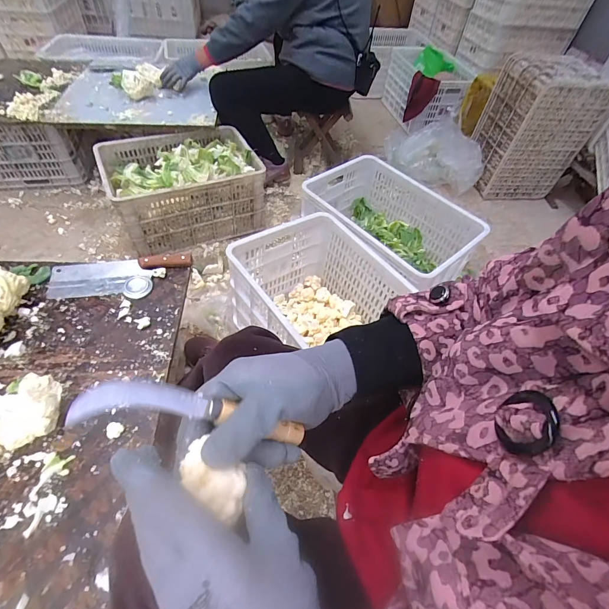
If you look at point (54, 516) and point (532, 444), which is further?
point (54, 516)

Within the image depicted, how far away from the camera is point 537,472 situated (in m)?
0.192

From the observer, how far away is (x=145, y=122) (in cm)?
134.4

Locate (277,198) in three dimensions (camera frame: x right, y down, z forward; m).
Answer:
(-0.128, -0.503, 1.623)

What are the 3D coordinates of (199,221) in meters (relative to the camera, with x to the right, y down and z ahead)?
(-0.391, -0.310, 1.282)

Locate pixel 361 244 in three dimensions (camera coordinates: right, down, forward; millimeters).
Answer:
(163, -172, 985)

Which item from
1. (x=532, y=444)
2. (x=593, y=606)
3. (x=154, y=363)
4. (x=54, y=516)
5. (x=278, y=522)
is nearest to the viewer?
(x=593, y=606)

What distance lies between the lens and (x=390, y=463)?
328 mm

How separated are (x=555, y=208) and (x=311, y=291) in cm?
134.2

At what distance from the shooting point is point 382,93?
2.488 metres

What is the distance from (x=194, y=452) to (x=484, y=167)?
1.813 m

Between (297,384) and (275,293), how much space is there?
931 mm

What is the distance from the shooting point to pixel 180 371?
0.972m

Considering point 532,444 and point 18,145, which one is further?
point 18,145

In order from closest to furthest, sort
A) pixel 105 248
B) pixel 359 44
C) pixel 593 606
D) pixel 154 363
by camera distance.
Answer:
pixel 593 606 → pixel 154 363 → pixel 105 248 → pixel 359 44

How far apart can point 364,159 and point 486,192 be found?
791mm

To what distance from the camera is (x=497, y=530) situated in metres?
0.179

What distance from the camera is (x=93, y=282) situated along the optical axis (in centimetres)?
81.0

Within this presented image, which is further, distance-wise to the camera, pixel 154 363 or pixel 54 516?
pixel 154 363

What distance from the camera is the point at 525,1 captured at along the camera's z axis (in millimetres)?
1690

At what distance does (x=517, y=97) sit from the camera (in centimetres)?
139.1

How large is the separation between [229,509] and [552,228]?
188.6cm

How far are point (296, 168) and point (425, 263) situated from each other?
861 mm
